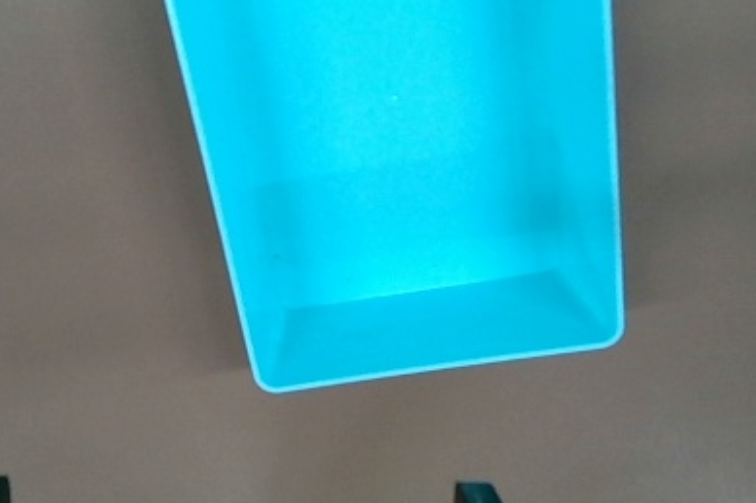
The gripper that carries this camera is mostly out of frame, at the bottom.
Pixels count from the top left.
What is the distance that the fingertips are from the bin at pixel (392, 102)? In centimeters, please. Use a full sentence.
The bin at pixel (392, 102) sits 40.6 cm from the gripper's fingertips.

